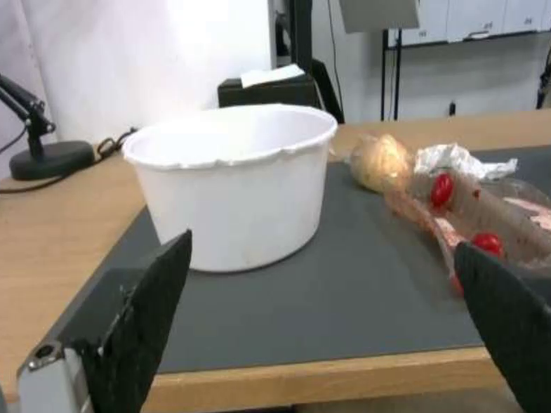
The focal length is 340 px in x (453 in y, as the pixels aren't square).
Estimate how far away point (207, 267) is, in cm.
34.7
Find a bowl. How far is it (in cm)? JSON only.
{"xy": [240, 182], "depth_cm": 30.2}
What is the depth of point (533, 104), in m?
3.025
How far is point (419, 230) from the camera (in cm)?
39.1
